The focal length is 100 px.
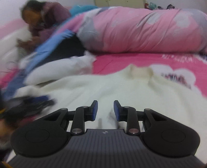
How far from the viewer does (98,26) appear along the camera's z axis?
355 millimetres

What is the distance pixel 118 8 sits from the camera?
13.02 inches

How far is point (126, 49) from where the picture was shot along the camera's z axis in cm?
38.9

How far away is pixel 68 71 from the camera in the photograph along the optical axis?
27.2cm

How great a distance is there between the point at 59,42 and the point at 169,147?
40.0cm

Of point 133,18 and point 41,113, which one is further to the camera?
point 133,18

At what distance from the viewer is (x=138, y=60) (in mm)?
312

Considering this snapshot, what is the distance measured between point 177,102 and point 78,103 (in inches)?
7.94

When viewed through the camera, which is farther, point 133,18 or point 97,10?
point 97,10

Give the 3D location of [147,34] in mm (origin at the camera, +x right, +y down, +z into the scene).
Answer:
(165, -180, 322)

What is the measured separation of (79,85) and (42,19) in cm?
73.4

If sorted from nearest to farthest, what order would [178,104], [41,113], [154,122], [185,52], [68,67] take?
[154,122], [178,104], [41,113], [68,67], [185,52]

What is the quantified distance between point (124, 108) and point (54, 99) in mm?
188

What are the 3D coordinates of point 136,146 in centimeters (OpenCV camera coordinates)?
(1.7, 3.6, 4.2)

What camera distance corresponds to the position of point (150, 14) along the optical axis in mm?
291

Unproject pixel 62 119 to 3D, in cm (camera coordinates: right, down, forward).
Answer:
(-3.5, 3.1, 6.7)

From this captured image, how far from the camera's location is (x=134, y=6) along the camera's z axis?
1.357 meters

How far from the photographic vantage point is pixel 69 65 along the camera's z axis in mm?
272

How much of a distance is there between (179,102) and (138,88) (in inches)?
3.79

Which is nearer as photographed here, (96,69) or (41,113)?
(41,113)

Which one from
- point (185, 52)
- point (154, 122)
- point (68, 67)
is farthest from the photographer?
point (185, 52)

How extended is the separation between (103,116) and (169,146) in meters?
0.135

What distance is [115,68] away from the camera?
30.7 cm
